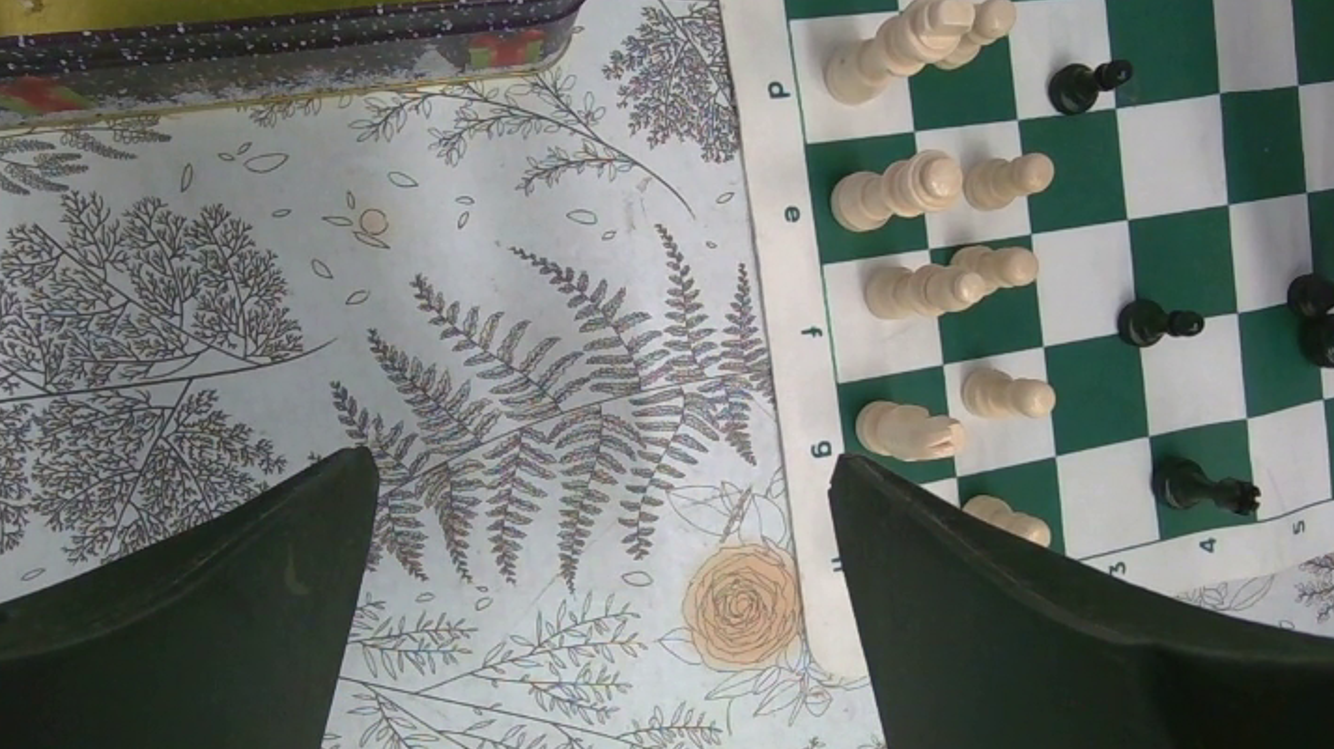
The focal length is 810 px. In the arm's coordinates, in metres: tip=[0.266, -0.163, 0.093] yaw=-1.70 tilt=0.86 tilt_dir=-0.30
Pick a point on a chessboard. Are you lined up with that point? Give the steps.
Chessboard: pixel (1228, 191)
Spot straight below the gripper: (552, 424)
Error right in the image ~ 0.231 m
Error up in the image ~ 0.077 m
Image right, in the arm's axes = (cos(yaw), sin(yaw)) = (cos(-1.70), sin(-1.70)) = (-0.129, -0.992)
Image up, in the arm's axes = (-sin(yaw), cos(yaw)) = (0.992, -0.129)
Move = error right * image right + error up * image up = 0.231 * (-0.129, -0.992) + 0.077 * (0.992, -0.129) = (0.047, -0.239) m
New position = tip + move = (0.266, -0.163) + (0.047, -0.239) = (0.313, -0.402) m
Length of the move = sqrt(0.047**2 + (-0.239)**2) = 0.244 m
Lined up (within 0.02 m)? 0.244 >= 0.02, so no
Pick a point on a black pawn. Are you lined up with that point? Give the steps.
Black pawn: pixel (1078, 81)
Spot straight below the gripper: (552, 424)
Error right in the image ~ 0.165 m
Error up in the image ~ 0.108 m
Image right, in the arm's axes = (cos(yaw), sin(yaw)) = (cos(-1.70), sin(-1.70)) = (-0.129, -0.992)
Image up, in the arm's axes = (-sin(yaw), cos(yaw)) = (0.992, -0.129)
Move = error right * image right + error up * image up = 0.165 * (-0.129, -0.992) + 0.108 * (0.992, -0.129) = (0.086, -0.178) m
New position = tip + move = (0.266, -0.163) + (0.086, -0.178) = (0.352, -0.341) m
Length of the move = sqrt(0.086**2 + (-0.178)**2) = 0.198 m
Lined up (within 0.02 m)? 0.198 >= 0.02, so no
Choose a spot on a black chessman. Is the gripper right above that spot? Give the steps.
Black chessman: pixel (1183, 486)
Spot straight below the gripper: (552, 424)
Error right in the image ~ 0.213 m
Error up in the image ~ -0.024 m
Image right, in the arm's axes = (cos(yaw), sin(yaw)) = (cos(-1.70), sin(-1.70)) = (-0.129, -0.992)
Image up, in the arm's axes = (-sin(yaw), cos(yaw)) = (0.992, -0.129)
Move = error right * image right + error up * image up = 0.213 * (-0.129, -0.992) + (-0.024) * (0.992, -0.129) = (-0.051, -0.208) m
New position = tip + move = (0.266, -0.163) + (-0.051, -0.208) = (0.215, -0.371) m
Length of the move = sqrt((-0.051)**2 + (-0.208)**2) = 0.214 m
Lined up (within 0.02 m)? 0.214 >= 0.02, so no
